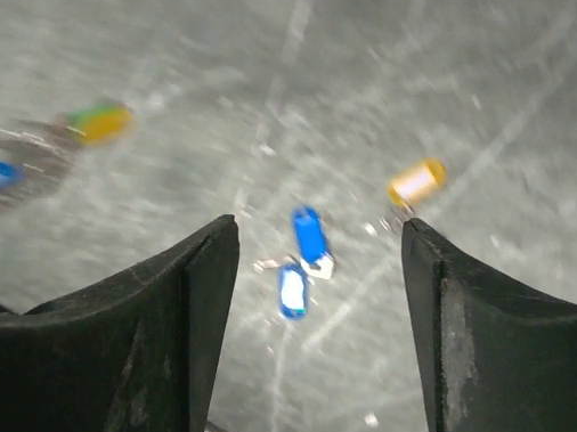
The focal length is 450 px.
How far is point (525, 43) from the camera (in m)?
0.339
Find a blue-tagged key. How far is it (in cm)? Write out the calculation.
Pixel: (291, 275)
Edge pixels: (293, 262), (293, 318)
Size in pixels = 318 - 262 = 56 px
True size ~ 4.9 cm
Depth = focal length * true size / size in pixels = 450 * 4.9 / 56 = 39.4 cm
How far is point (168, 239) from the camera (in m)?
0.418
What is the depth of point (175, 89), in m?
0.415
